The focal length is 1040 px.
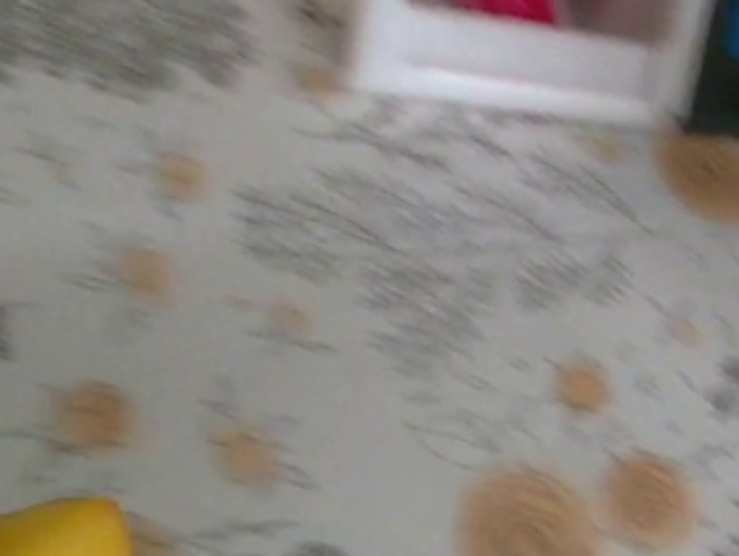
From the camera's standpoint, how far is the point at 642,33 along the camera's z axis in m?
0.357

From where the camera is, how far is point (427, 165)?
1.130 ft

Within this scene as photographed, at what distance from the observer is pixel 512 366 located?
12.26 inches

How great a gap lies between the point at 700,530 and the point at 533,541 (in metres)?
0.054

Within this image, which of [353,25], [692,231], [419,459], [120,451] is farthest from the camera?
[692,231]

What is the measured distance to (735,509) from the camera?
12.07 inches

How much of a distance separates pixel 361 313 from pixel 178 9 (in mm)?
124

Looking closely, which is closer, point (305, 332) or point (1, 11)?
point (305, 332)

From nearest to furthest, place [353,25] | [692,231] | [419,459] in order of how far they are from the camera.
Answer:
[419,459]
[353,25]
[692,231]

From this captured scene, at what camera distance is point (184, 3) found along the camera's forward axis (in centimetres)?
35.0

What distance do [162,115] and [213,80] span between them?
2.3 centimetres

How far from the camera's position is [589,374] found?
0.318 m

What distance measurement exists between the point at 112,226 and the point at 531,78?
0.137 metres

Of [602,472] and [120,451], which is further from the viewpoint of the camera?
[602,472]

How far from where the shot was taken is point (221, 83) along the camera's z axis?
0.336 m

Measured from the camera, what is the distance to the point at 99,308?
0.283 meters

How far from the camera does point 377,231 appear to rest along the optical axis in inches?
12.71

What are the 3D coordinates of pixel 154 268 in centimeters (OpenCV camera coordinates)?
(-5.8, -0.3, 29.4)

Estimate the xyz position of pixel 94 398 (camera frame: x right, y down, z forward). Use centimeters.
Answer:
(-6.7, 2.9, 27.1)

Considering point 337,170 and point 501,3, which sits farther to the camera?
point 501,3

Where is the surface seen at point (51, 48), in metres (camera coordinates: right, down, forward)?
(-0.096, -0.070, 0.324)

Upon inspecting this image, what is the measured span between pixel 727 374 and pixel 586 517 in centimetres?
7.9

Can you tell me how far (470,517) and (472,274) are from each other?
0.078 m
